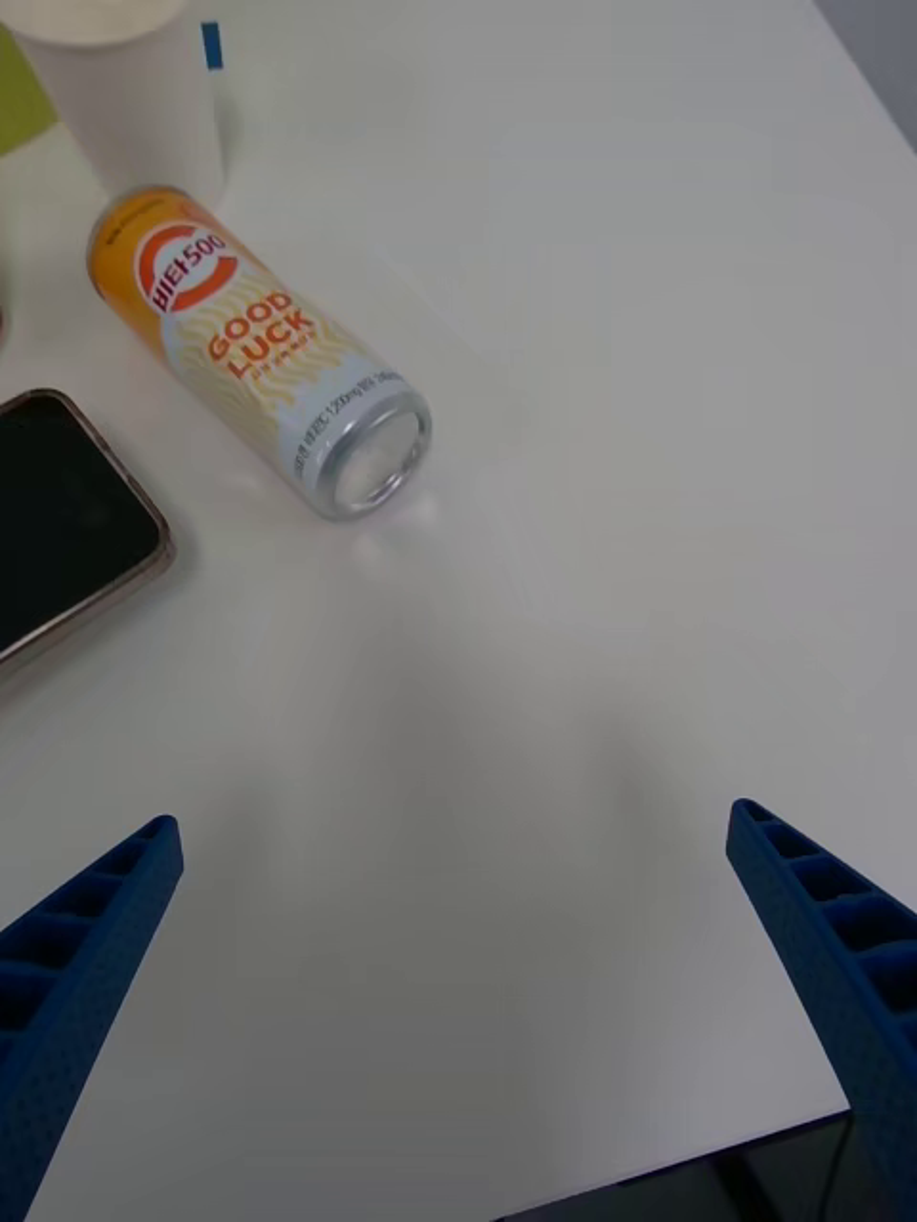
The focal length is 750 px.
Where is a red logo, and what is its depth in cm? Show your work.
Pixel: (170, 270)
Opposite edges: (143, 290), (220, 237)
Span in pixels = sqrt((220 - 143)^2 + (290 - 237)^2) = 93 px
True span ≈ 3.2 cm
Depth = focal length * true span / span in pixels = 750 * 3.2 / 93 = 25.8 cm
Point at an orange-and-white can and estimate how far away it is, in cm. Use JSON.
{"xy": [323, 409], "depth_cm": 23.0}
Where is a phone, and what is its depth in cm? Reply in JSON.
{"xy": [71, 527], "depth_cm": 22.8}
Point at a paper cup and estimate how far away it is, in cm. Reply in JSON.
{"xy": [134, 90], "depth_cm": 26.5}
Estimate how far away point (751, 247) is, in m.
0.334
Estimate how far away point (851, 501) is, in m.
0.285
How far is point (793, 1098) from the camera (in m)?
0.210
